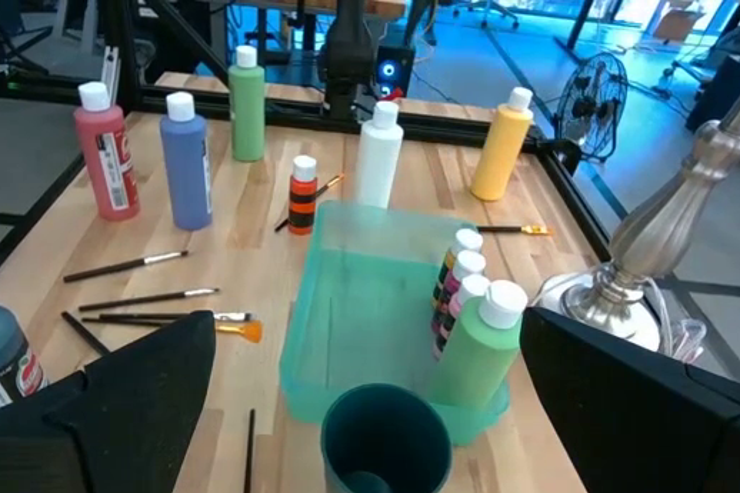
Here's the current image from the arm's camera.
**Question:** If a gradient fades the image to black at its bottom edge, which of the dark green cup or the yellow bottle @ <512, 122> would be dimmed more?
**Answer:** the dark green cup

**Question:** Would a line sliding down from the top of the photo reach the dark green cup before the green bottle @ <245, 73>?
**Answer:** no

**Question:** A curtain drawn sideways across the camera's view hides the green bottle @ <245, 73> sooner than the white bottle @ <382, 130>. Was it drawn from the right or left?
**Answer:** left

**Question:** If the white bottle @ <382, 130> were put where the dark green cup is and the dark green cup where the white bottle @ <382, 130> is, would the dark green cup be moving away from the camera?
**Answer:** yes

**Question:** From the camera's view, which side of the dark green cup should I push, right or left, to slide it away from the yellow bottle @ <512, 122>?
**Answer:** right

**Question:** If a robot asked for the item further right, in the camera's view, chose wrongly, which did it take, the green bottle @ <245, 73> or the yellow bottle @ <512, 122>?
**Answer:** the green bottle

